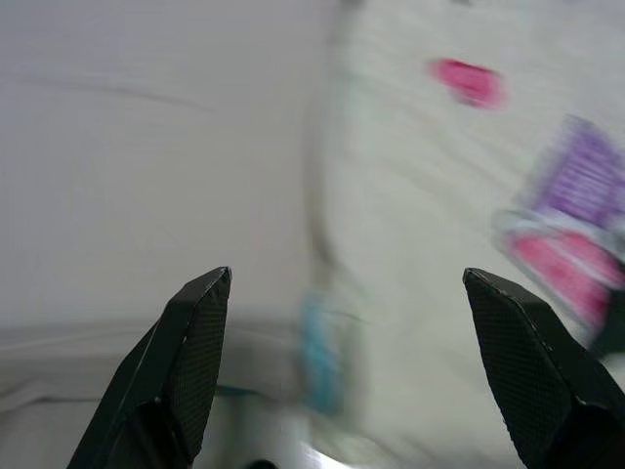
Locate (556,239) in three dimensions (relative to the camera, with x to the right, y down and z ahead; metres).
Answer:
(0.180, 0.007, 0.292)

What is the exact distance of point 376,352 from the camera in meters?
0.243

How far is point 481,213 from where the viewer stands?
0.291 meters

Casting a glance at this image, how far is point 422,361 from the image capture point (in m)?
0.244

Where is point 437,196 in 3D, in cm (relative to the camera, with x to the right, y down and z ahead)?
(9.1, -2.4, 29.2)

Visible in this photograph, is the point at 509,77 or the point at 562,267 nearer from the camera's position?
the point at 562,267

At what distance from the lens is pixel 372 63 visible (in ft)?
1.167

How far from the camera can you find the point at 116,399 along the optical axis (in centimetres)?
6.6

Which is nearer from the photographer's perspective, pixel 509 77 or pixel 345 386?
pixel 345 386

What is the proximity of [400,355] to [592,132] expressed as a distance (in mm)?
277

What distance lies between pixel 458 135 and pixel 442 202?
7.2 cm

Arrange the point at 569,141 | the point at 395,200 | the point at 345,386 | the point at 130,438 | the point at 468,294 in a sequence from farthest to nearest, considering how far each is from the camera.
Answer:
the point at 569,141, the point at 395,200, the point at 345,386, the point at 468,294, the point at 130,438

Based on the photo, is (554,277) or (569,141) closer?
(554,277)

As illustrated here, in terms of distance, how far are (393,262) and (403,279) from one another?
0.53 inches

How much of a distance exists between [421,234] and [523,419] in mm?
201

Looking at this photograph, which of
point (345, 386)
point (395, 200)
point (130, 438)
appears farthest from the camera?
point (395, 200)

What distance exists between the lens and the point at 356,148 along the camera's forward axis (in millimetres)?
303

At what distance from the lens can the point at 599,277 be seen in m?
0.287

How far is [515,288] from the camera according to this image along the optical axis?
0.307 feet

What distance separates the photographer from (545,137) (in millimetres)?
340

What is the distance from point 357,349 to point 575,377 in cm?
18.3

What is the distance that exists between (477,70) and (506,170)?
0.390 ft

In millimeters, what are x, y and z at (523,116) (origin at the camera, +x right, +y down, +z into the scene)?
(186, -100, 349)
